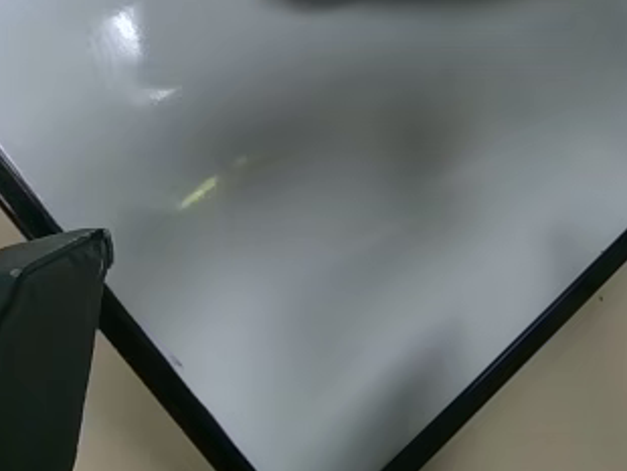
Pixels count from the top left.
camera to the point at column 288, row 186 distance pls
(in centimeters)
12.6 cm.
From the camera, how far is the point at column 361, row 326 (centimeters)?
12.7 cm.
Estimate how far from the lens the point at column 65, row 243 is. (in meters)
0.093 m.
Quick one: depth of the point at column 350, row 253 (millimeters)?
128 mm.
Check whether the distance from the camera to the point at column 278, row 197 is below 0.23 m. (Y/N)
Y.
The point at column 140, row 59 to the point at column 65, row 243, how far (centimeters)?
4.1 cm.
